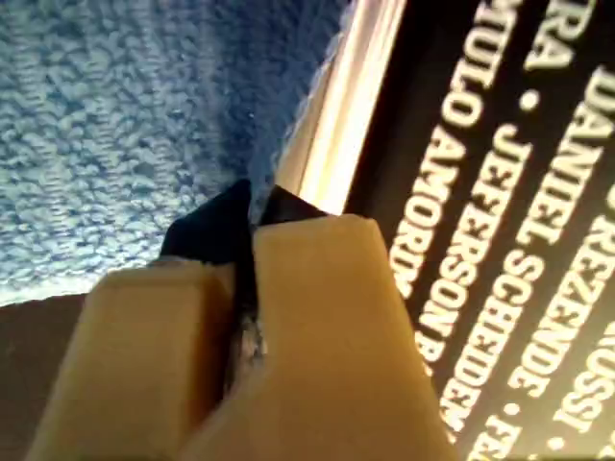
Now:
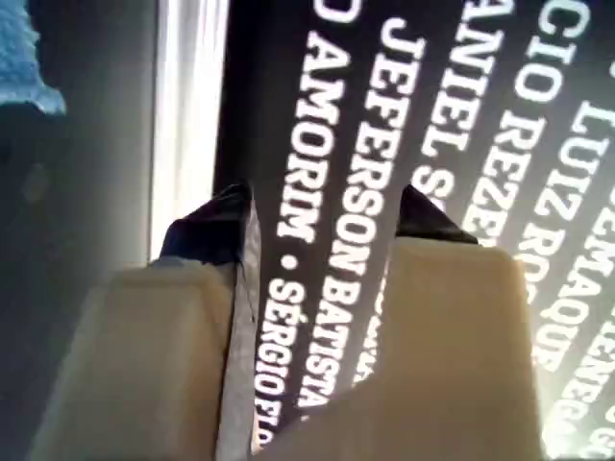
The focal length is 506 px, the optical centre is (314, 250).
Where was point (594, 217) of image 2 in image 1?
out of view
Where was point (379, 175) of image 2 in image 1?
[475, 251]
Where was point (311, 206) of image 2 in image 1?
[412, 267]
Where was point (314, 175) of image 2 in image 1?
[419, 240]
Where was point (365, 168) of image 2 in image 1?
[464, 243]
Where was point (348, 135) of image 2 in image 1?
[453, 213]
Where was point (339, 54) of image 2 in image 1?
[457, 147]
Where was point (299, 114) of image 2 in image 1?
[415, 190]
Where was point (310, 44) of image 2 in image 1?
[434, 136]
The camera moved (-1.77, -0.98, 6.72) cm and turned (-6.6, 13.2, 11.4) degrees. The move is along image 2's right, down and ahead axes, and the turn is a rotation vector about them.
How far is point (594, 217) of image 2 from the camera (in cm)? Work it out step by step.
In image 1: out of view, so can't triangulate
Depth ≈ 34.3 cm
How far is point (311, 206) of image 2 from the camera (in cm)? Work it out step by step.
In image 1: (412, 267)
Lens distortion: small
With the camera's turn undone = (412, 267) rotated by (6.6, -13.2, -11.4) degrees = (291, 201)
Shift in x = 291 − 311 = -20 px
Pixels from centre = 291 − 314 = -23 px
Depth = (focal length × move right − pixels from centre × move ahead) / shift = (506 × (-1.77) − (-23) × 6.72) / (-20) = (-895.62 − (-154.56)) / (-20) = -741.06 / (-20) = 37.1 cm
